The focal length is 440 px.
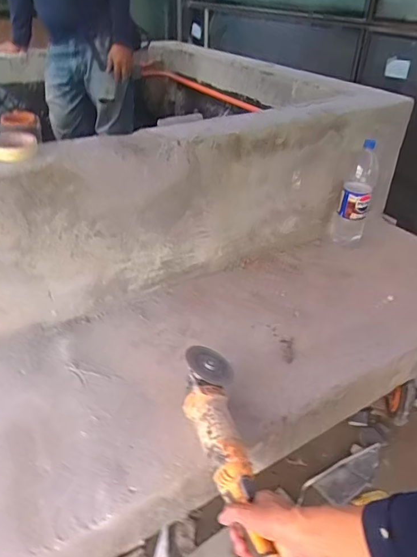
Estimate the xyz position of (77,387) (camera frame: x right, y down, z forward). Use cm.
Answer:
(-27.3, 22.8, 90.4)

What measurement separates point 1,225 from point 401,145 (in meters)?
1.228

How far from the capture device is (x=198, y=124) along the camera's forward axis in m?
1.147

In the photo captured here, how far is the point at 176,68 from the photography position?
229.2cm

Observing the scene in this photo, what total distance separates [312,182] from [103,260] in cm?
66.9

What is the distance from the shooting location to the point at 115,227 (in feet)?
3.286

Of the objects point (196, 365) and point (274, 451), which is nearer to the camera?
point (196, 365)

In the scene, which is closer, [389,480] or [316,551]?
[316,551]

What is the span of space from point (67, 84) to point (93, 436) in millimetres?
1694

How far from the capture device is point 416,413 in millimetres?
1818

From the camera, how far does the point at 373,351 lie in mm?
1037

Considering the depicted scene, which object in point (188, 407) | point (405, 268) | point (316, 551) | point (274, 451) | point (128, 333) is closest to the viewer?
point (316, 551)

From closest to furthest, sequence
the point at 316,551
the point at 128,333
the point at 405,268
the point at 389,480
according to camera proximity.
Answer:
the point at 316,551 → the point at 128,333 → the point at 405,268 → the point at 389,480

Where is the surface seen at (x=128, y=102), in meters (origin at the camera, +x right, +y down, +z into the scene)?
(-0.347, -0.758, 1.869)

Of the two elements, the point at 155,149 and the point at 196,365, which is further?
the point at 155,149

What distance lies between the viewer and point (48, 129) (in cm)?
209.4

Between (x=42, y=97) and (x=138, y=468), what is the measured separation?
6.084 feet

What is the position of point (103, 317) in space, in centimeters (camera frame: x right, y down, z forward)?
(-26.5, 10.0, 109.5)

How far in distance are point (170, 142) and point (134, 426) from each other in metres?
0.609

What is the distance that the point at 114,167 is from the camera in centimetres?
92.7

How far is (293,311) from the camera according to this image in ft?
3.710

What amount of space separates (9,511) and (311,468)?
121.4 centimetres

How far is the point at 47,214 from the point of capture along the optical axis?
890 millimetres
